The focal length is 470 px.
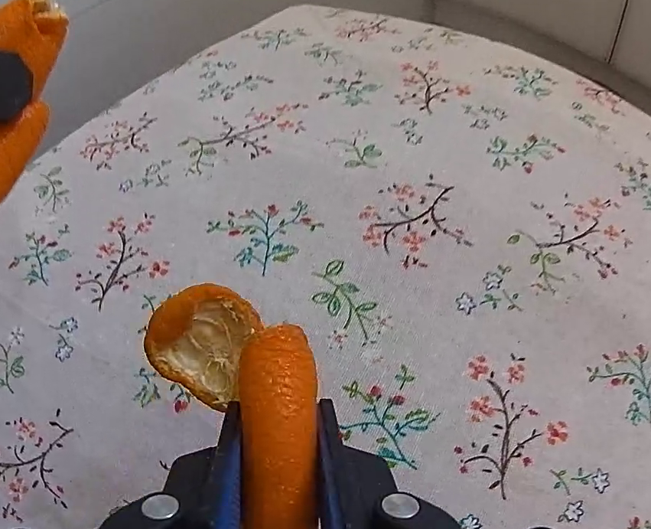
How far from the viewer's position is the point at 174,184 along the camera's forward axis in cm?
26.1

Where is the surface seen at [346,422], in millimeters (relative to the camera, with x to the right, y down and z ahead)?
(9, 62, 179)

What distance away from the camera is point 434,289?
8.38 inches

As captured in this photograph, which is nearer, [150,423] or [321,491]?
[321,491]

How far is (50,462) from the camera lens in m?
0.166

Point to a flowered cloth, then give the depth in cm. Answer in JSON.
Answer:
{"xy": [519, 254], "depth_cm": 21.9}

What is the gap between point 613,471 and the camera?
0.159m

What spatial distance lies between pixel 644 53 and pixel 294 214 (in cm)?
79.2

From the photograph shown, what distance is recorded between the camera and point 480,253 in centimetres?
22.1

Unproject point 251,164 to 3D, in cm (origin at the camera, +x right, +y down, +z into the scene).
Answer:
(-4.2, -5.7, 26.4)

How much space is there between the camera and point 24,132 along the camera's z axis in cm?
9.6

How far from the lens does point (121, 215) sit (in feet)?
0.817

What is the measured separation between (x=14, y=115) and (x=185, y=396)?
0.435 ft

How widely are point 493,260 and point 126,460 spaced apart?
0.188 m

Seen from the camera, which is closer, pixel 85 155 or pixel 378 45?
pixel 85 155

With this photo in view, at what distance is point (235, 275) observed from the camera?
0.222 meters

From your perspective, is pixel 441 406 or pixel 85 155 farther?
pixel 85 155

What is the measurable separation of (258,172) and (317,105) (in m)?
0.071
